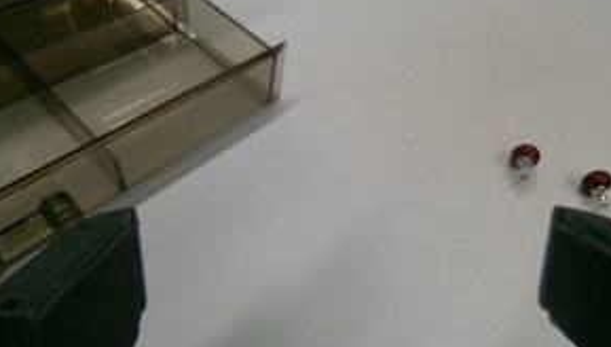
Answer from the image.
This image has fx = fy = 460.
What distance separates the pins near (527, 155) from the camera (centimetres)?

19.3 cm.

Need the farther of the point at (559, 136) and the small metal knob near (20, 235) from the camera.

The point at (559, 136).

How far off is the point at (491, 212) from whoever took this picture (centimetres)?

18.2 cm.

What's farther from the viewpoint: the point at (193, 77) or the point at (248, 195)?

The point at (193, 77).

